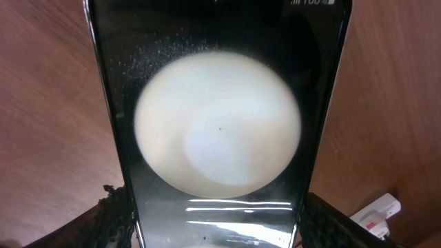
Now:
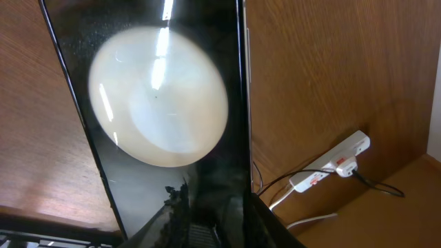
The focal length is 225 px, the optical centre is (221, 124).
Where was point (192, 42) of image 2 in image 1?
moved
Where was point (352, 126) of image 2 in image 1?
[380, 189]
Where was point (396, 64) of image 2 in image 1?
[420, 134]
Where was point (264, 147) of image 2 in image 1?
hidden
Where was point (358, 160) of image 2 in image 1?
[389, 225]
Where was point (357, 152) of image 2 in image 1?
[387, 215]
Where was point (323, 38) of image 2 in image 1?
[348, 116]
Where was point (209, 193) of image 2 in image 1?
moved
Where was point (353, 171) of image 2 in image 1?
[385, 236]
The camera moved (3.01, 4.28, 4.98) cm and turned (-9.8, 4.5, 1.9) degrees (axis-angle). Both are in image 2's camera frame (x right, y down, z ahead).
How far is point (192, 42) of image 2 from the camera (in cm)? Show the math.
Match in image 1: it moved, so can't triangulate
Depth by eye ≈ 6.8 cm
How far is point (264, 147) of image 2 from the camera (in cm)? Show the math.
Match in image 1: hidden, so can't triangulate
Depth by eye ≈ 44.6 cm
